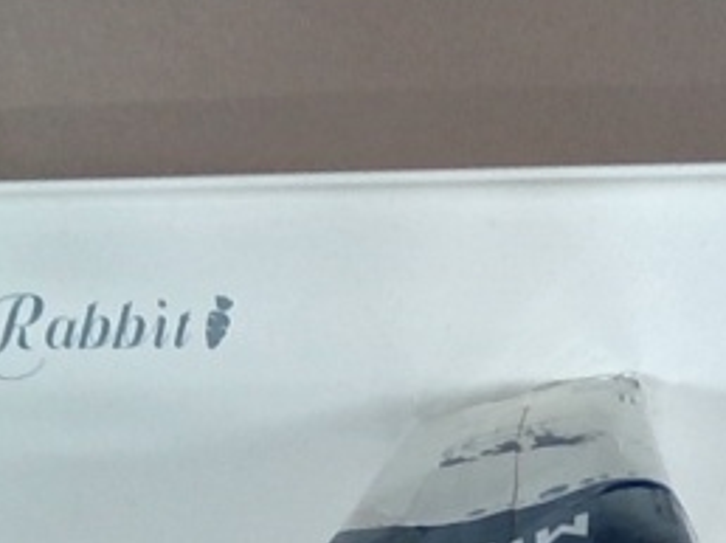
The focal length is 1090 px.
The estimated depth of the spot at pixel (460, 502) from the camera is 0.222m.
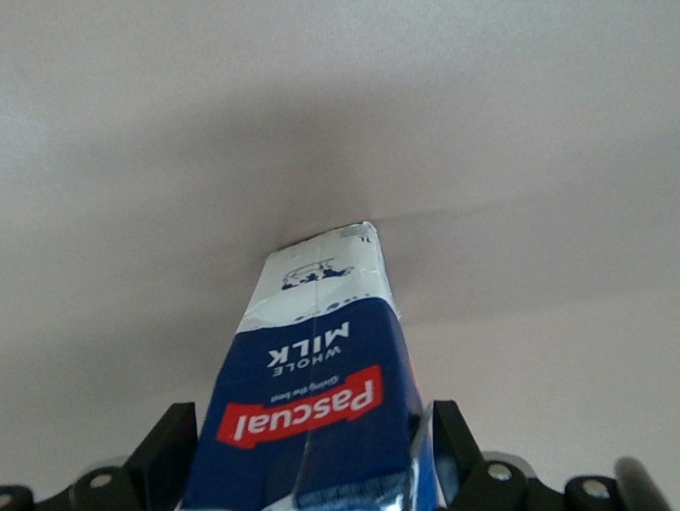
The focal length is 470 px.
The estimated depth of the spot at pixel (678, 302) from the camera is 0.319m.
